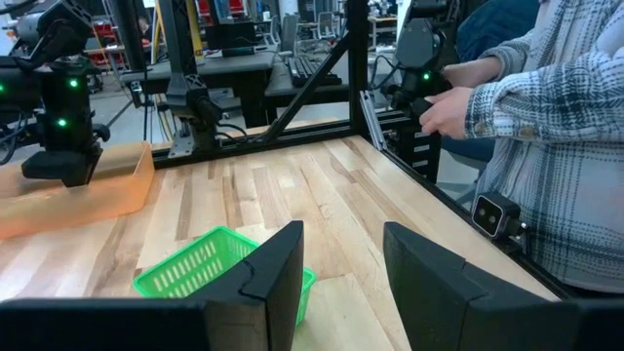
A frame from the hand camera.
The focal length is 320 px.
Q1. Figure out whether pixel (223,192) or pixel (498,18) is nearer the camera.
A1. Pixel (223,192), it seems.

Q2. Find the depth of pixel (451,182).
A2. Depth: 189.1 cm.

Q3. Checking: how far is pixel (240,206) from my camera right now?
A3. About 52.8 cm from the camera.

